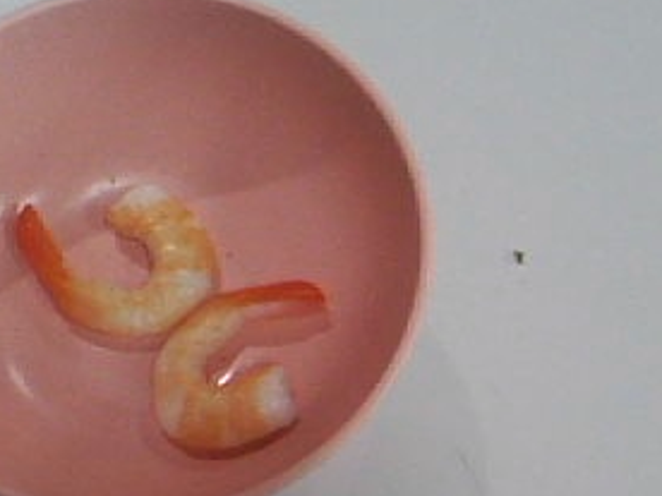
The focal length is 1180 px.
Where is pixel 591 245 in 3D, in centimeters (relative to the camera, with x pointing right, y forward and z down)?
(7.0, 34.0, 0.0)

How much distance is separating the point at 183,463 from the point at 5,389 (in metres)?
0.051

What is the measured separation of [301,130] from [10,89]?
0.075 metres

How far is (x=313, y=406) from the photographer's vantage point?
288mm

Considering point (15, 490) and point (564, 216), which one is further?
point (564, 216)

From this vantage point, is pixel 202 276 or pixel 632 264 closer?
pixel 202 276

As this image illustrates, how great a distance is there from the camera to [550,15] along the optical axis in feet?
1.210

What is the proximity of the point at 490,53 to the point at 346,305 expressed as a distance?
103mm

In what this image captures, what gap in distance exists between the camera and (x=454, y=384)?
32.1 centimetres

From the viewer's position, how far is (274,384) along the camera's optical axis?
11.53 inches

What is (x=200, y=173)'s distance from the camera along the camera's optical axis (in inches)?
12.69

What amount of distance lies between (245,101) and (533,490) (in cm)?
12.4

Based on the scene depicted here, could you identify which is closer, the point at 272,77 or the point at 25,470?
the point at 25,470

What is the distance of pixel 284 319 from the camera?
30.7cm

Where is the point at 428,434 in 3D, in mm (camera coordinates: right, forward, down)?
(25, 315, 49)

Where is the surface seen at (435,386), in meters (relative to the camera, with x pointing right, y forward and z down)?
(0.027, 0.320, 0.037)

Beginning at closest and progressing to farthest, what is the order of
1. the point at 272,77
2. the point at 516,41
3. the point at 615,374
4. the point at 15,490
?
the point at 15,490 → the point at 272,77 → the point at 615,374 → the point at 516,41

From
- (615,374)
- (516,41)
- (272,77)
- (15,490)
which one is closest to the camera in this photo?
(15,490)

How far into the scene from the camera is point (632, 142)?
354mm

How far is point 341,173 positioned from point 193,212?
46 mm

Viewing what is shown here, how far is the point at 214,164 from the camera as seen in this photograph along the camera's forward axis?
0.321 metres

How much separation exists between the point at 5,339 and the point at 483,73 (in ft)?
0.522

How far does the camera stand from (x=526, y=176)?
1.138 ft
